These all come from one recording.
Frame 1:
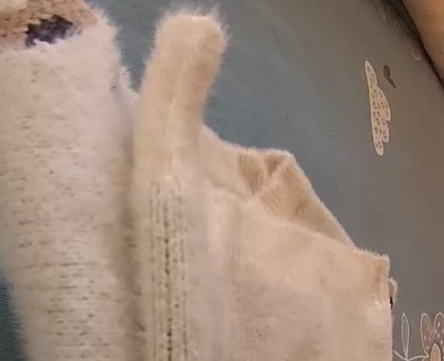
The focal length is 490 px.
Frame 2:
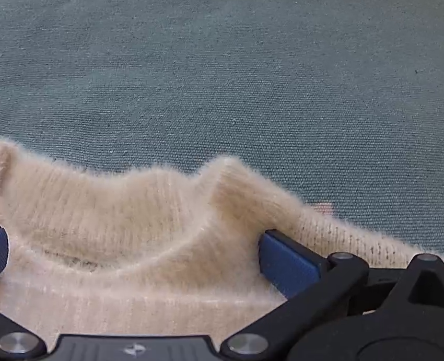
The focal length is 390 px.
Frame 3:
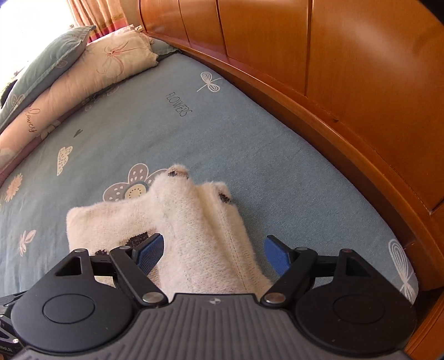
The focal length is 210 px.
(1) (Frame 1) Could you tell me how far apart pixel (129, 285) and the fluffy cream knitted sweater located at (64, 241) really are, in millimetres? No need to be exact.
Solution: 15
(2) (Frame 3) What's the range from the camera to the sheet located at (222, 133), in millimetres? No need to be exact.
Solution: 387
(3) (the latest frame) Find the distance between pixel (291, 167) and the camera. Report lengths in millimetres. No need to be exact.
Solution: 314
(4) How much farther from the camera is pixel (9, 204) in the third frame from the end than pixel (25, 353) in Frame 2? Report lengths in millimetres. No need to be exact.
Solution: 34
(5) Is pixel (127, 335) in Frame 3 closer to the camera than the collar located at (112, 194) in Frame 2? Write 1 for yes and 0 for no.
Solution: 1
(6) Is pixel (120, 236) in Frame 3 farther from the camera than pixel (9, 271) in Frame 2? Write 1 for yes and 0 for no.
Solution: 1
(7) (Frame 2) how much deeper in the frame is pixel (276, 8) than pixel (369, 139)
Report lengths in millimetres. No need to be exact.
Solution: 49
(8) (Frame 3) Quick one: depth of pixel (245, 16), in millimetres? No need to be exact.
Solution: 282
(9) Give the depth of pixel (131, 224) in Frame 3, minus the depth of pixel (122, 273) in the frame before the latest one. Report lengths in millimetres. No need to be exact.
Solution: 114
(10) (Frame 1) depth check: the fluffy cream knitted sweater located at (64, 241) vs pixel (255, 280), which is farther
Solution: pixel (255, 280)
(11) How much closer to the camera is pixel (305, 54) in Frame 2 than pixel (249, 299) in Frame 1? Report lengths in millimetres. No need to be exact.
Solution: 79
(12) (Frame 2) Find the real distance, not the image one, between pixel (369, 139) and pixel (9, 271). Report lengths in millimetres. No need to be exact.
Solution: 168
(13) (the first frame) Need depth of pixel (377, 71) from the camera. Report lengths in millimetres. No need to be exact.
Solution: 659
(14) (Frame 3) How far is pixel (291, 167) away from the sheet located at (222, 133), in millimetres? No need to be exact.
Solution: 150
